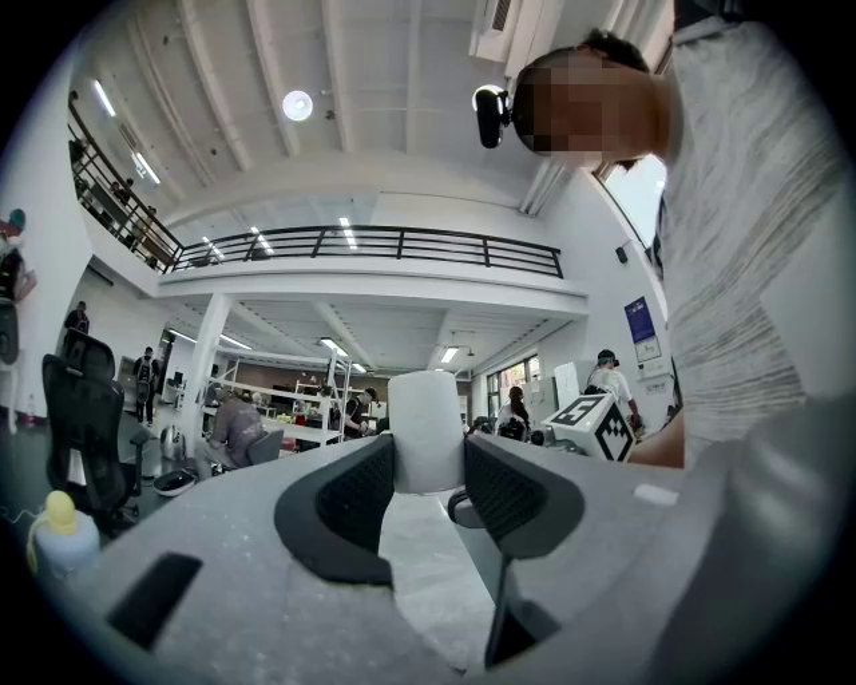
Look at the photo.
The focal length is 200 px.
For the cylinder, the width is 39 millimetres.
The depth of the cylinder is 107 millimetres.
